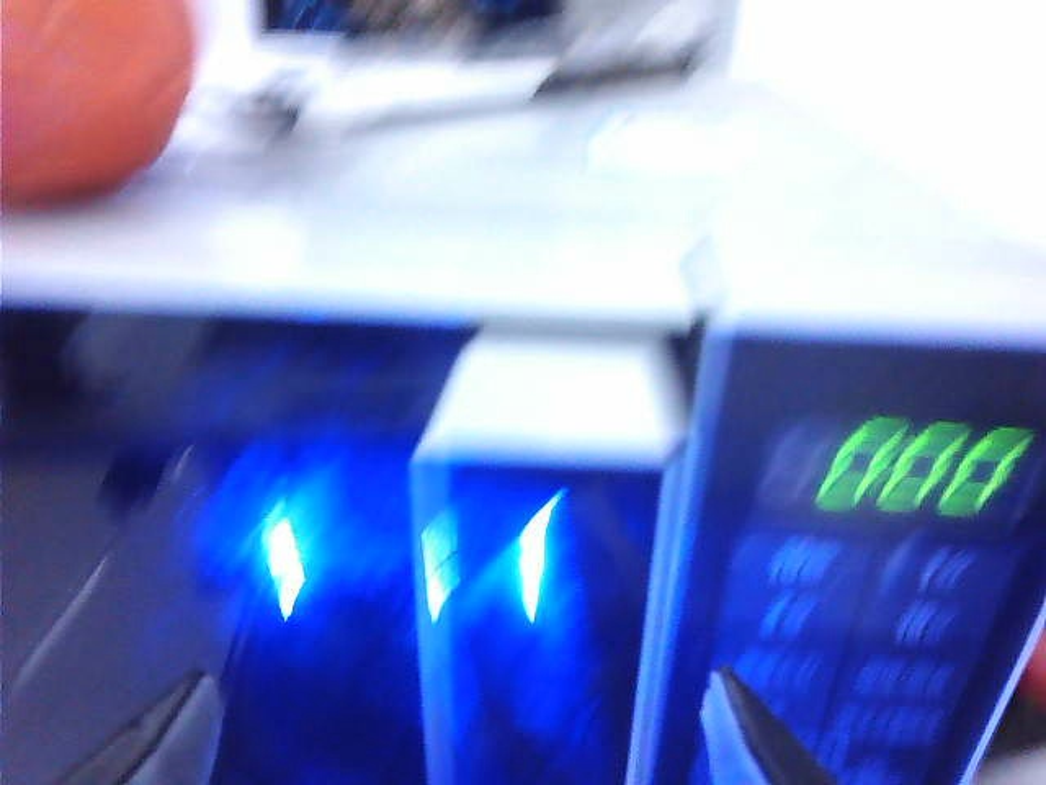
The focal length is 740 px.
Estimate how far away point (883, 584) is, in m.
0.146
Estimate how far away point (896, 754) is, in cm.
16.7
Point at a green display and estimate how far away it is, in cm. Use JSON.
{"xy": [891, 466], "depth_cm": 13.4}
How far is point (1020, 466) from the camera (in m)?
0.131
